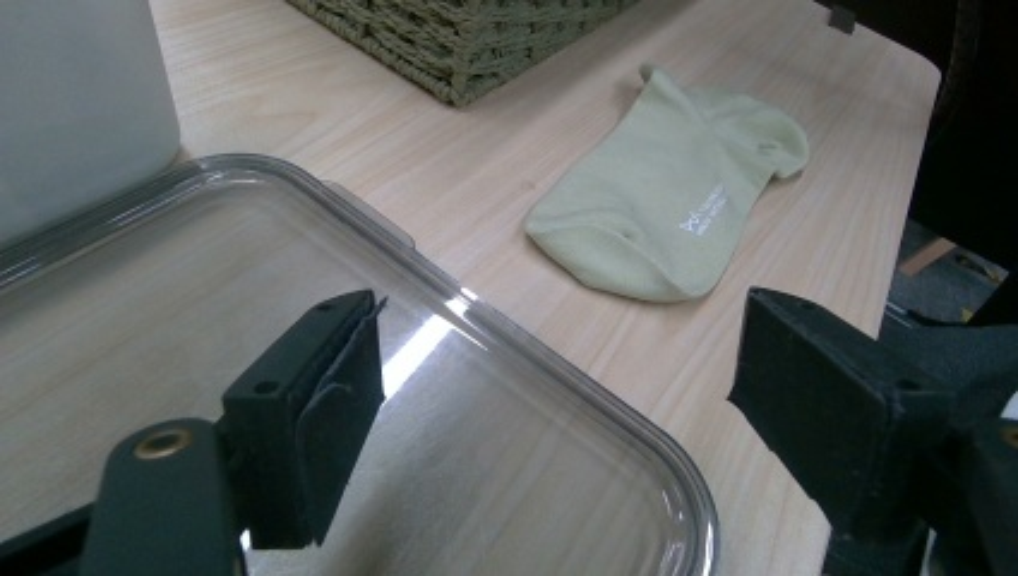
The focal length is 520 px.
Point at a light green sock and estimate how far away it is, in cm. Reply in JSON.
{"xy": [637, 222], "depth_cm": 21.6}
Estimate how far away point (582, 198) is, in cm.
21.8
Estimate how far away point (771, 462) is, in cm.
16.7
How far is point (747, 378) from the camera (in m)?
0.095
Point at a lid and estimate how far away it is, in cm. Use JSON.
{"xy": [517, 478], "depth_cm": 14.4}
